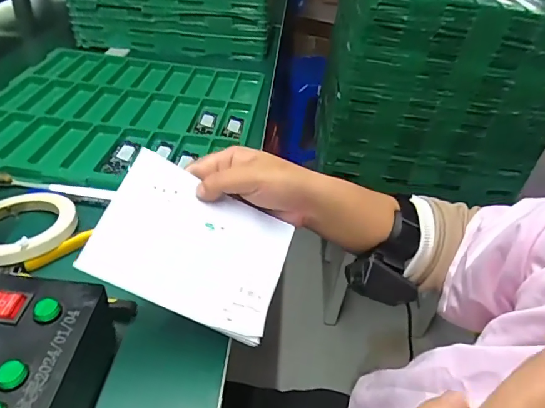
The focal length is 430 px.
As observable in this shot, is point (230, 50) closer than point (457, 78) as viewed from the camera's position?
No

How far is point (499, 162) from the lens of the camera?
868mm

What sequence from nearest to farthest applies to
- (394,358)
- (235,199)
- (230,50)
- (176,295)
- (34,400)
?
(34,400), (176,295), (235,199), (230,50), (394,358)

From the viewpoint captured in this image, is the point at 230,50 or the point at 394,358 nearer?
the point at 230,50

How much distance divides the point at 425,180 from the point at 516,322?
68.0 cm

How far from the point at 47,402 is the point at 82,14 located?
86.0 centimetres

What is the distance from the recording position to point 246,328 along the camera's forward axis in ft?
1.061

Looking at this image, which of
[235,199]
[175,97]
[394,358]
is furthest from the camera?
[394,358]

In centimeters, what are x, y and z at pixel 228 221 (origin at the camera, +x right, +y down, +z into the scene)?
(-3.6, 1.4, 34.8)

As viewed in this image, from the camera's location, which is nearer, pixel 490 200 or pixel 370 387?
pixel 370 387

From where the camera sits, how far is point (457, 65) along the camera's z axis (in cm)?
74.7

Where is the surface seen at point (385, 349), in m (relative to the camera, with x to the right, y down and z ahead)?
(0.308, 0.399, 1.215)

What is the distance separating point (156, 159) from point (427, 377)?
25.4 centimetres

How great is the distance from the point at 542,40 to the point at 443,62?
0.154 meters

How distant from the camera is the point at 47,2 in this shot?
1.296m

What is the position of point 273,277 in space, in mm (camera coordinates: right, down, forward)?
(0, 59, 349)

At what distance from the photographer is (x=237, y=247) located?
0.348m

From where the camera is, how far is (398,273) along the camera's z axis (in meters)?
0.402

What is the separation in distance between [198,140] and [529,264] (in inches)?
17.29

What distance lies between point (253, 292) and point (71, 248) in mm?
198

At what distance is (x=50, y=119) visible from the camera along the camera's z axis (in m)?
0.605

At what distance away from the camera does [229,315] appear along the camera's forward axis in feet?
1.067

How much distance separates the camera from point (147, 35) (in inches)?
35.14
